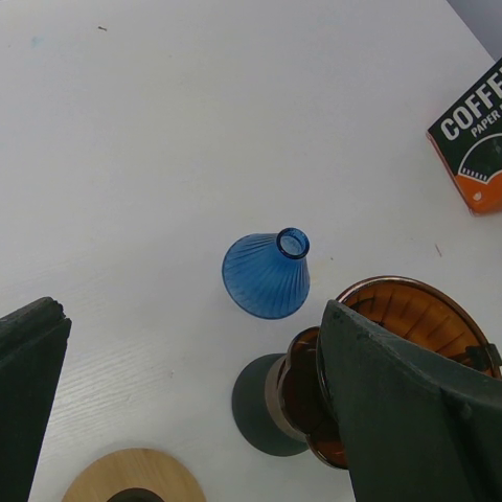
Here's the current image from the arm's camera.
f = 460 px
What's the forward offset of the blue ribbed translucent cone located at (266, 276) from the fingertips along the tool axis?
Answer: About 0.174 meters along the axis.
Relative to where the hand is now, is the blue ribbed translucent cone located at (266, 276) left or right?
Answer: That's right.
